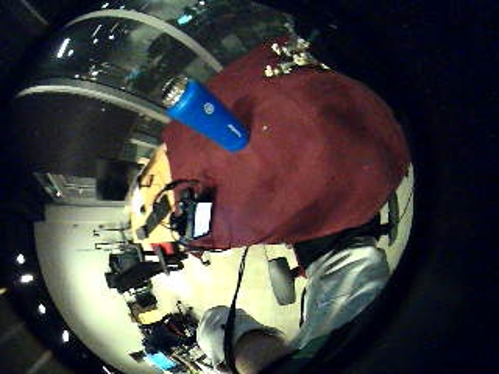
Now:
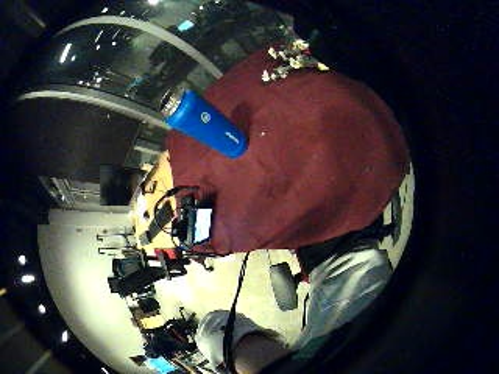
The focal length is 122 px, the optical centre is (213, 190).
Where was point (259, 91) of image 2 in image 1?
[261, 85]
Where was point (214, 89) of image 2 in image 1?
[216, 82]
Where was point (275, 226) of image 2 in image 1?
[275, 220]
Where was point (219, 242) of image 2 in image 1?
[218, 236]
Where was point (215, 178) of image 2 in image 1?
[215, 171]
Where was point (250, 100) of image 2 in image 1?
[252, 94]
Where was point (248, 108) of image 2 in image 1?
[250, 102]
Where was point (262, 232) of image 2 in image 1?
[262, 227]
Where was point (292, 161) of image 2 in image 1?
[293, 156]
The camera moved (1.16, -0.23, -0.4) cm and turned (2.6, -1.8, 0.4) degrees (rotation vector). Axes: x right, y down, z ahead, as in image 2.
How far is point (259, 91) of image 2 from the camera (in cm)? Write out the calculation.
Same point in image 1: (261, 85)
Lens distortion: too large to triangulate
Depth by eye ≈ 34.5 cm
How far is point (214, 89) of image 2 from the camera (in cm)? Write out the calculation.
Same point in image 1: (216, 82)
Lens distortion: too large to triangulate
Depth by eye ≈ 48.5 cm
